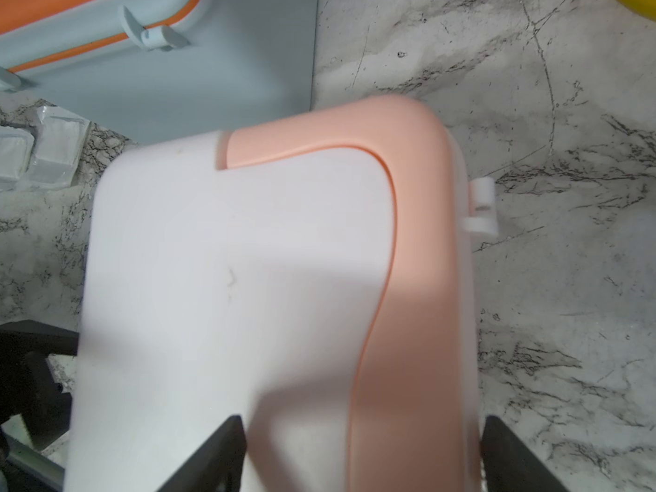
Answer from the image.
From the fingertips, the distance to the peach handle at (413,279) comes to 48 millimetres.
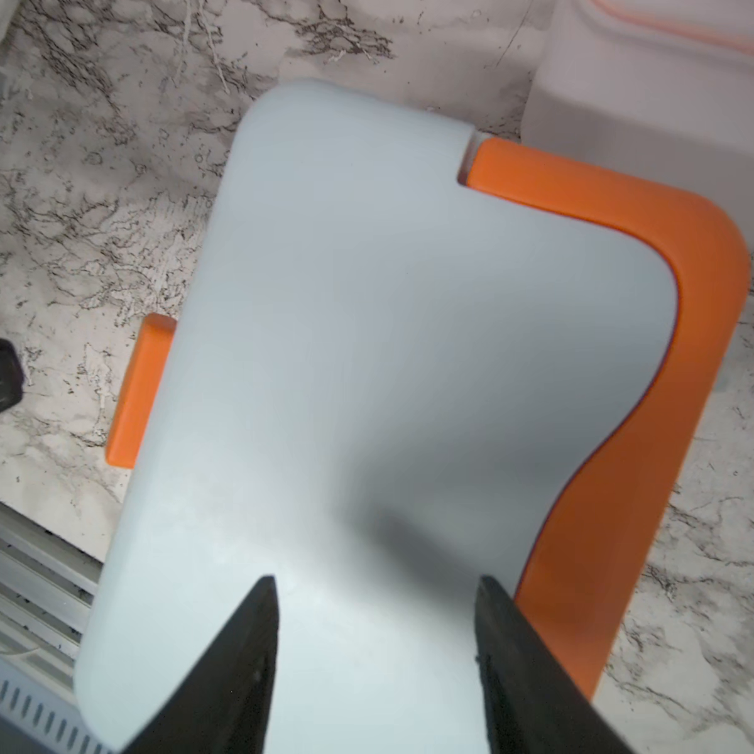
From the fingertips, the distance to the light blue kit at (378,359) comes to 58 millimetres.
